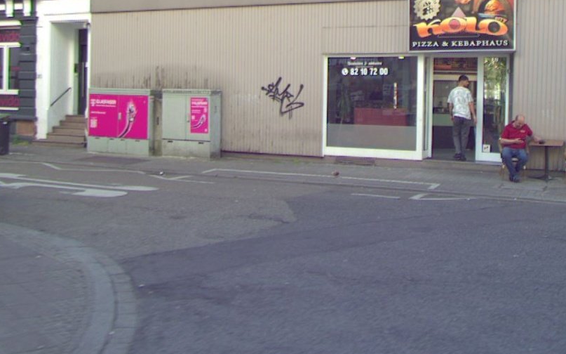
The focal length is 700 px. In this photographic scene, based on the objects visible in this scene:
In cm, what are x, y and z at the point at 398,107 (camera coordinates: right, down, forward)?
(297, -175, 1790)

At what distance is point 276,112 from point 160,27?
154 inches

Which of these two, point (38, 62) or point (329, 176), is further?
point (38, 62)

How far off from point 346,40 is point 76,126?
28.2 feet

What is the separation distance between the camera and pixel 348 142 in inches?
620

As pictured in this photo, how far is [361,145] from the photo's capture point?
1563 cm

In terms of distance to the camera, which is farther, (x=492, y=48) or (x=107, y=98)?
(x=107, y=98)

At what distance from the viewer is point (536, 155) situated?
1401cm

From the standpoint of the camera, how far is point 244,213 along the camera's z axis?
929 centimetres

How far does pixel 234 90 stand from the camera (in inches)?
662

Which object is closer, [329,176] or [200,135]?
[329,176]

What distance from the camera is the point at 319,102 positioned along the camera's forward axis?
15.9m

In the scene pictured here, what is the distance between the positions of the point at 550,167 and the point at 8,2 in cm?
1543

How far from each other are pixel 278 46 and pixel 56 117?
7686 mm

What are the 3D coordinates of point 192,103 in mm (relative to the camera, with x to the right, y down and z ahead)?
(-2197, -1716, 16708)

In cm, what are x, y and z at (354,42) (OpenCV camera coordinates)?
(159, -289, 1537)

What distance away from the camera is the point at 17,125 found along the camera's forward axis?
66.3ft

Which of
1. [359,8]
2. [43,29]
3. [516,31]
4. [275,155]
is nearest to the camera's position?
[516,31]

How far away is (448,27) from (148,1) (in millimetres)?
7800

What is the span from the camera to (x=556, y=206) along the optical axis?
1058 cm

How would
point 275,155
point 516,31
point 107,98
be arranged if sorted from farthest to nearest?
point 107,98, point 275,155, point 516,31

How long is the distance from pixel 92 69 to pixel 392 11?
27.8 ft

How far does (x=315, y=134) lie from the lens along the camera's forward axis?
52.6ft
